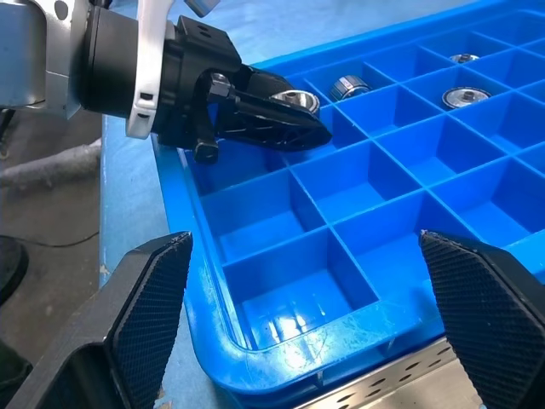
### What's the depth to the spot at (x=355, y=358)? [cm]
That's 11.0 cm.

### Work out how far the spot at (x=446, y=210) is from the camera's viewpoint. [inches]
Maybe 6.2 in.

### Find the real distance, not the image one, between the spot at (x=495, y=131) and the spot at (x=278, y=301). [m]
Best guess: 0.185 m.

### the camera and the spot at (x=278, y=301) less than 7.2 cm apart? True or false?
false

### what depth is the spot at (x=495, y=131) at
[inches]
Approximately 8.8 in.

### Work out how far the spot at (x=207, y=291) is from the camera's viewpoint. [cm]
12.1 cm, roughly.

